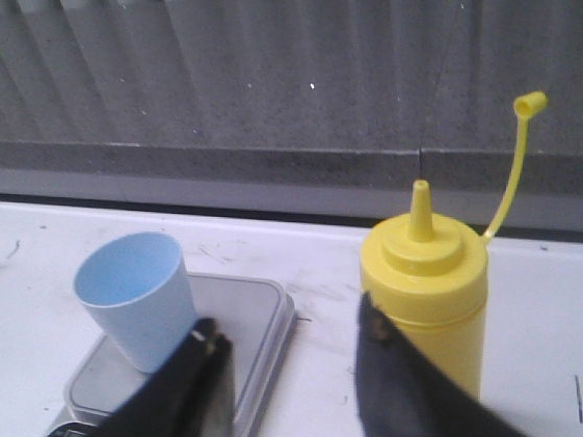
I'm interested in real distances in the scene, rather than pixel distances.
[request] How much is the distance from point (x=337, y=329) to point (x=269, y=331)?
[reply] About 6.9cm
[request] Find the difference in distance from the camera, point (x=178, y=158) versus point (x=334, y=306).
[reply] About 10.6cm
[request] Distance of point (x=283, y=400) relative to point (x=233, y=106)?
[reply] About 36.6cm
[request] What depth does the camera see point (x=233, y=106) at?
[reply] About 61.8cm
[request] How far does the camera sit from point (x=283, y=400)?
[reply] About 37.9cm
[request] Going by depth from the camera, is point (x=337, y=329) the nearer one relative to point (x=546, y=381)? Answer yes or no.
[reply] No
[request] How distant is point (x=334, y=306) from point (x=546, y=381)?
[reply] About 17.0cm
